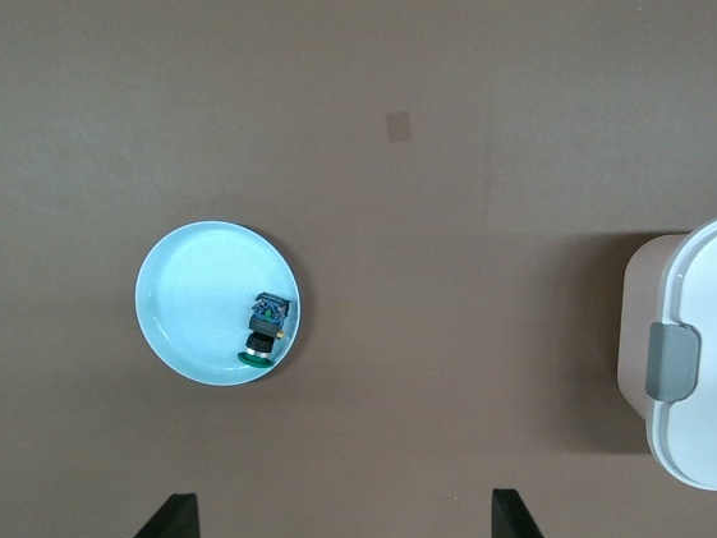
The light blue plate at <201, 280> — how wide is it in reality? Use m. I'd estimate 0.185 m.
